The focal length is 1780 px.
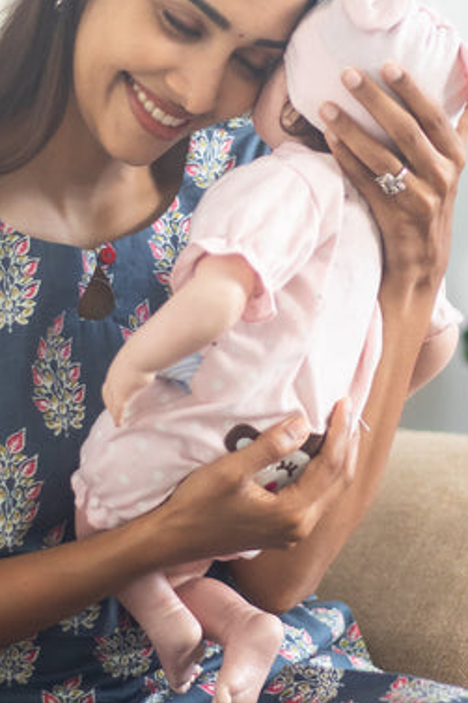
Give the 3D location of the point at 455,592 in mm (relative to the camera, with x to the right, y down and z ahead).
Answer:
(236, 256, 1887)

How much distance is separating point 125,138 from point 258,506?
1.10 feet

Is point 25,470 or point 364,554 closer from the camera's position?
point 25,470

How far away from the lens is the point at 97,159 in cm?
164

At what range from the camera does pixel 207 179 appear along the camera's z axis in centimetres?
175

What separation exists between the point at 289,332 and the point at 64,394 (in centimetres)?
23

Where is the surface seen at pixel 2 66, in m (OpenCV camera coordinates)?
(-0.21, -0.25, 1.60)

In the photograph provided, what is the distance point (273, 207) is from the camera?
1414mm

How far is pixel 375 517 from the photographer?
2021mm

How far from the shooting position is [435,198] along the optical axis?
61.5 inches

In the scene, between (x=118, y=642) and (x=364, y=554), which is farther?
(x=364, y=554)

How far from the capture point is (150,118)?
1.50m

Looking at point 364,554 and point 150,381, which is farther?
point 364,554

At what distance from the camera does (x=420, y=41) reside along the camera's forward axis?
1.48 m

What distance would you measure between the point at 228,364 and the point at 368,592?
0.58m

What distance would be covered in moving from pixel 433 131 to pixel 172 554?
42cm

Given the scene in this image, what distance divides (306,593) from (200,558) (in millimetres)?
191

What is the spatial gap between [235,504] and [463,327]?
1461 mm

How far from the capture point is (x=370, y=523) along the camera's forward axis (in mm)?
2017

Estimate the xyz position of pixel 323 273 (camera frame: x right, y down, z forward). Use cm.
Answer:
(7, -6, 147)

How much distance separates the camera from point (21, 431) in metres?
1.53
